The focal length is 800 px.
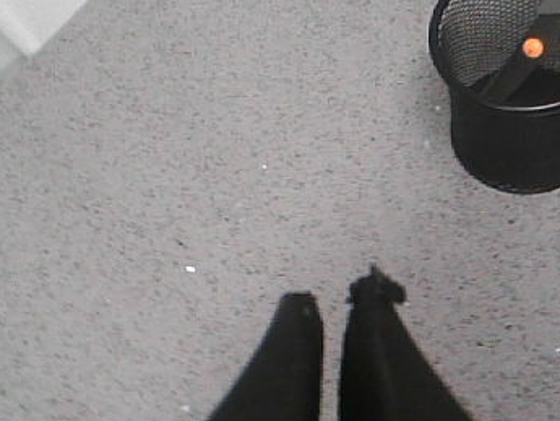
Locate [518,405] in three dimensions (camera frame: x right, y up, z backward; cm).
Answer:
(11.4, -9.2, -38.7)

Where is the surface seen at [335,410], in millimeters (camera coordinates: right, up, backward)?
(28, -97, -406)

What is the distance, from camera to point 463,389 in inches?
15.62

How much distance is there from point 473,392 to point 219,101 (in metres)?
0.231

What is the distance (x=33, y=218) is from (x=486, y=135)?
0.277 metres

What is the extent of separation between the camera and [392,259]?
1.419 feet

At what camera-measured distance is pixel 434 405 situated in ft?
0.277

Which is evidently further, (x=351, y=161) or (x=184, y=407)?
(x=351, y=161)

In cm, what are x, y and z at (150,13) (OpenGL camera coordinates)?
(-8.9, 13.5, -54.6)

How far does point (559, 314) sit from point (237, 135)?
0.693 feet

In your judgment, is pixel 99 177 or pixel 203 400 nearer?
pixel 203 400

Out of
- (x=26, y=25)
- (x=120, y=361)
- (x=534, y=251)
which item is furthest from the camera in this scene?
(x=26, y=25)

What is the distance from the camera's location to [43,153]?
51.8 centimetres

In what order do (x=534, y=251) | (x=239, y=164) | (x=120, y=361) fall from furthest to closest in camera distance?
(x=239, y=164), (x=120, y=361), (x=534, y=251)

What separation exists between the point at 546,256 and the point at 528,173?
44 millimetres

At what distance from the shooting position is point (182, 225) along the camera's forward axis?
473 mm

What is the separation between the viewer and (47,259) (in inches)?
19.09

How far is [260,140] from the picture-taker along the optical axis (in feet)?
1.586

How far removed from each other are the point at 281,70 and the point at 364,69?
0.175 ft

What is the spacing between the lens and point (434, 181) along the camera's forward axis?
44.4 centimetres

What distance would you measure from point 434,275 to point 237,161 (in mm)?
137

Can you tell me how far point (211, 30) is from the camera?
20.81 inches

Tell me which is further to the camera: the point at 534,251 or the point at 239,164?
the point at 239,164
